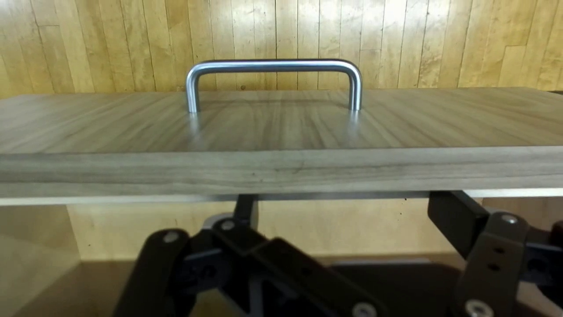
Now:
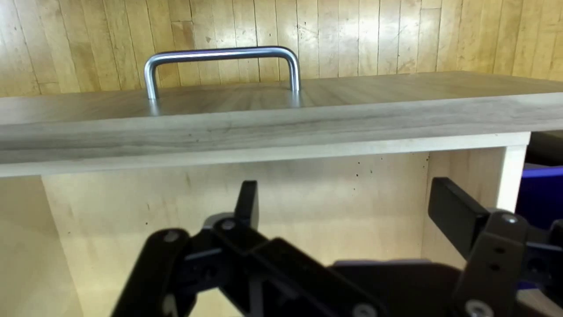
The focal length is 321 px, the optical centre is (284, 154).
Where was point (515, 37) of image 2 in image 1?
out of view
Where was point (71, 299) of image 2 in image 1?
[61, 219]
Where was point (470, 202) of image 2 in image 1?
on the gripper
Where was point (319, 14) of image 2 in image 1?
out of view
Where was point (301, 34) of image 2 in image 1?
out of view
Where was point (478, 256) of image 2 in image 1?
on the gripper
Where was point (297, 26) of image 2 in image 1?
out of view
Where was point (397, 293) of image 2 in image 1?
on the gripper
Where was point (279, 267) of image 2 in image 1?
on the gripper
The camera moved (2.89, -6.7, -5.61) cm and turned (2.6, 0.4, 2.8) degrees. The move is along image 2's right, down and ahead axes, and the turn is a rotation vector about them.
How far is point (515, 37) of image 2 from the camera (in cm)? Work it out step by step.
In image 1: out of view, so can't triangulate
Depth ~ 93.5 cm
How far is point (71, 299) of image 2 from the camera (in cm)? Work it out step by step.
In image 1: (61, 219)
Lens distortion: small
Corrected for the turn = (61, 219) rotated by (-2.6, -0.4, -2.8) degrees = (59, 246)
Disparity in y = 246 - 299 = -53 px
Pixels from centre = 246 - 154 = 92 px
Depth = (focal length * move down - pixels from centre * move ahead) / disparity = (321 * (-6.7) - 92 * (-5.61)) / (-53) = (-2150.7 - (-516.12)) / (-53) = -1634.58 / (-53) = 30.8 cm
